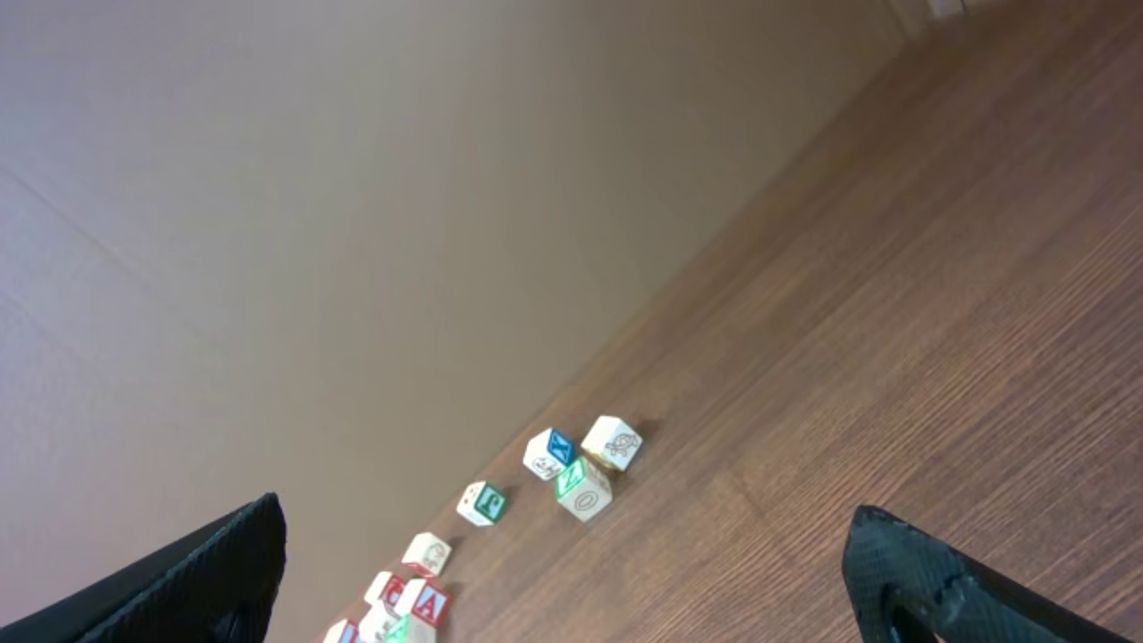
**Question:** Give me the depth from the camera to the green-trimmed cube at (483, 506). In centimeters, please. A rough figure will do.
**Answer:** 55 cm

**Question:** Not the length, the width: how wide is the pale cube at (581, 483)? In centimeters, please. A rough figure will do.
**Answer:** 4 cm

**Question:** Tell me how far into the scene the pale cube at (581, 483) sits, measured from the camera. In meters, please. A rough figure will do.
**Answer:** 0.43 m

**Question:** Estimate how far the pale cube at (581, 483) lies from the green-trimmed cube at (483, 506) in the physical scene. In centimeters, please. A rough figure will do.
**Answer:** 16 cm

